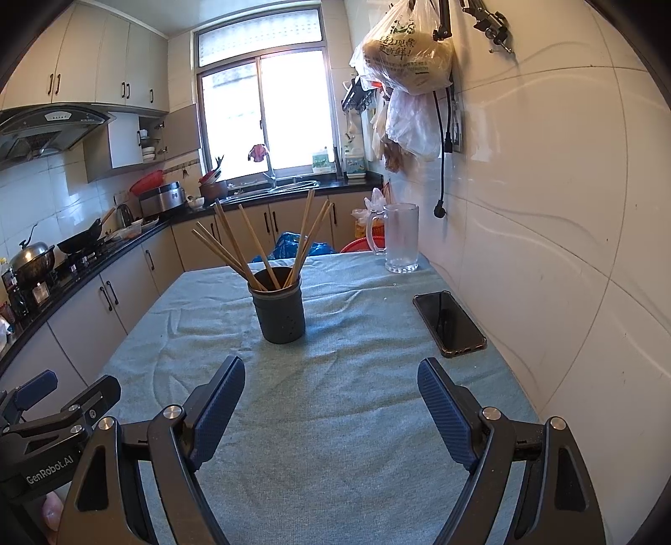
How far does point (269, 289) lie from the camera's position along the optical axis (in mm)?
413

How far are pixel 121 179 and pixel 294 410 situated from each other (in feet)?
7.345

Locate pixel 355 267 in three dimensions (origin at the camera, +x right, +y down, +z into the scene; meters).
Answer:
(0.062, -0.055, 0.631)

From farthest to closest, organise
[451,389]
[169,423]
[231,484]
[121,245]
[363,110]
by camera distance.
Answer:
[363,110] > [121,245] > [231,484] > [451,389] > [169,423]

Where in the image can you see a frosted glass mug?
(401, 239)

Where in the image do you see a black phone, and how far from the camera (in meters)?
(450, 323), 0.393 meters

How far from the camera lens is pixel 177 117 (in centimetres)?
153.5

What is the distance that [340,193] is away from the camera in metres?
1.483

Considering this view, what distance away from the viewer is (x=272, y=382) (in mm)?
332

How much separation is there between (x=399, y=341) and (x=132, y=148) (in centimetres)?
206.1

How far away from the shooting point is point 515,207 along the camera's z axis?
0.396 metres

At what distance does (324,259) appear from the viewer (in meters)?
0.685

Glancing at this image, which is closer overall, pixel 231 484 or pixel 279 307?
pixel 231 484

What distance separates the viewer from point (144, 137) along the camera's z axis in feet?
4.399

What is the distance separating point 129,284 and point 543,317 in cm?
162.1

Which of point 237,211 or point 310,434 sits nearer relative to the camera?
point 310,434

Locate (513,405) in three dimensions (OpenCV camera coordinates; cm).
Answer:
(23.1, 14.6, 24.1)

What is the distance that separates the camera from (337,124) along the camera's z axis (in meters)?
1.714

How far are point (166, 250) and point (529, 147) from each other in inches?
72.06
